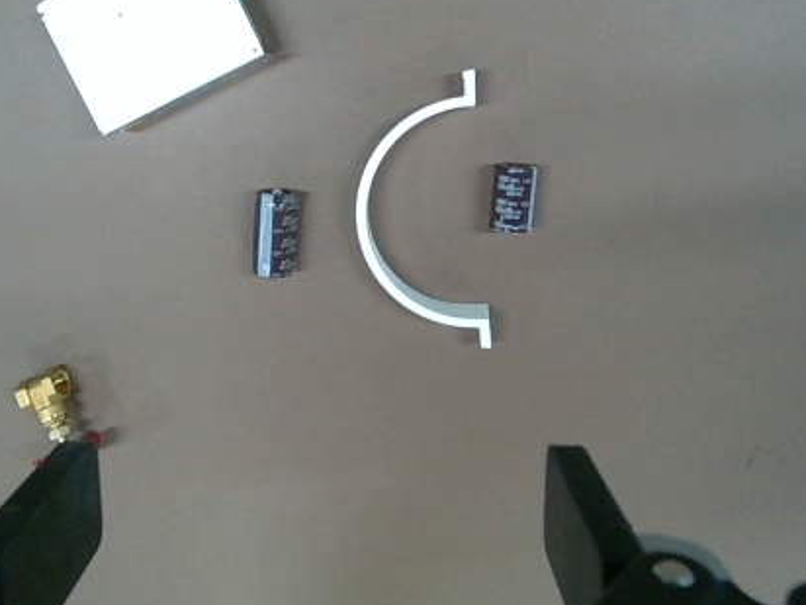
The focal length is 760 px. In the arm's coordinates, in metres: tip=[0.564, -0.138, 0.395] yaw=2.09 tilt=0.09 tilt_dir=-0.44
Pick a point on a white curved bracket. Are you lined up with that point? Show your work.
White curved bracket: pixel (452, 314)
Spot straight below the gripper: (395, 209)
Gap right in the image ≈ 0.041 m
Gap up in the image ≈ -0.077 m
Image right, in the arm's axes = (cos(yaw), sin(yaw)) = (cos(2.09), sin(2.09)) = (-0.496, 0.868)
Image up, in the arm's axes = (-sin(yaw), cos(yaw)) = (-0.868, -0.496)
Move = gap right × image right + gap up × image up = 0.041 × (-0.496, 0.868) + (-0.077) × (-0.868, -0.496) = (0.046, 0.074) m
Target = tip + move = (0.564, -0.138) + (0.046, 0.074) = (0.610, -0.064) m
Length of the move = √(0.046² + 0.074²) = 0.087 m
Lined up (within 0.02 m)? 0.087 ≥ 0.02, so no
